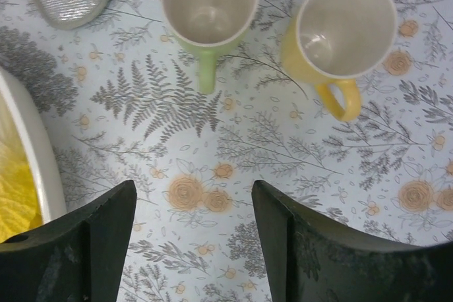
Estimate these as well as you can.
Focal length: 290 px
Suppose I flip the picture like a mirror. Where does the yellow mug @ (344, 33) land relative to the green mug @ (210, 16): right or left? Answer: left
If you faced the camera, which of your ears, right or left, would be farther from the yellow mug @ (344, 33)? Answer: right
